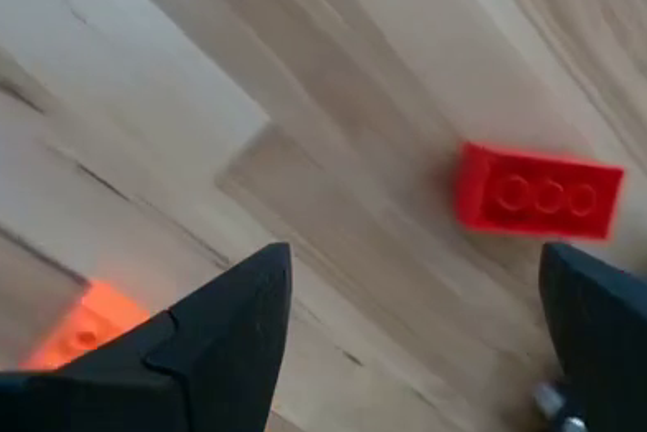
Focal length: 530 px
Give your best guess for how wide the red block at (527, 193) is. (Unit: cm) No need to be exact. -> 3
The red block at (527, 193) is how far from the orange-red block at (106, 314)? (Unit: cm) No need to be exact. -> 17
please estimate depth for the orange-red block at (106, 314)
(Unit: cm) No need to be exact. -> 20
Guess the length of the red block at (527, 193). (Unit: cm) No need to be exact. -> 7
